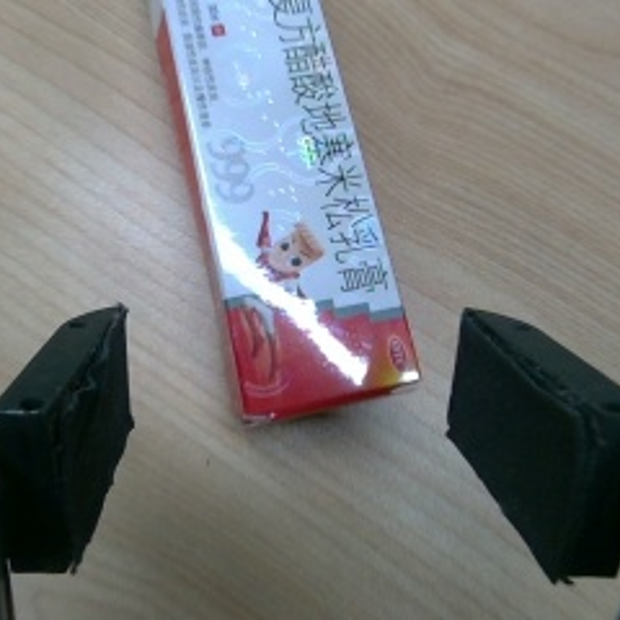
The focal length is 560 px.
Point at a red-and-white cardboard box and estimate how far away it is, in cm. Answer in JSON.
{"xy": [282, 195], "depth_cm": 13.0}
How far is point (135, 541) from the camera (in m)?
0.137
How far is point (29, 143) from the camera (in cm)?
15.7
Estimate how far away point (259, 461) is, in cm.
14.2
